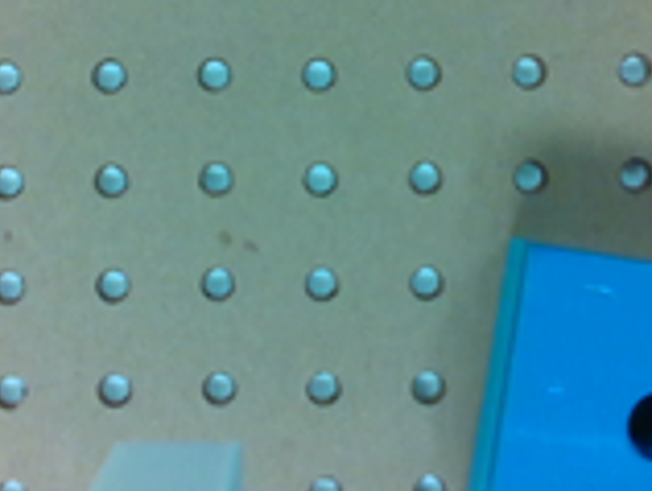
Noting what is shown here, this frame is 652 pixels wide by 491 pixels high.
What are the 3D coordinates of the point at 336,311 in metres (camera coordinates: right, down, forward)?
(0.003, 0.019, 0.373)

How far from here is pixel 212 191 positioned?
36.9cm

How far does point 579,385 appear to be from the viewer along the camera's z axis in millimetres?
342

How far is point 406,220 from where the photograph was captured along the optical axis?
37.2 cm

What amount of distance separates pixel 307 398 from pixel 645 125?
0.127m

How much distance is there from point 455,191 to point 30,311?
12.9cm

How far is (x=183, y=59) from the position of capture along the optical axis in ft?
1.203

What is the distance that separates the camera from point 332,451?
37.7cm

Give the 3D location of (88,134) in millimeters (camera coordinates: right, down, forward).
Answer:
(-69, -33, 368)

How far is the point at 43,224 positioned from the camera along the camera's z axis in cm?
36.9

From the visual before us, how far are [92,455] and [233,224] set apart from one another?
0.259 ft

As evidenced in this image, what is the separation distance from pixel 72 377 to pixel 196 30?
0.353 ft

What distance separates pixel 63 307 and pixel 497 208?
0.130 meters

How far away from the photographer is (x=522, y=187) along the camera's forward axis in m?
0.372

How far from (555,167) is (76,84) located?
14.2 centimetres

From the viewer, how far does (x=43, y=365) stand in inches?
14.68

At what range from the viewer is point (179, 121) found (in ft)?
1.207

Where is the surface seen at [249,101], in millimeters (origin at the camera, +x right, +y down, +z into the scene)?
(-22, -42, 368)
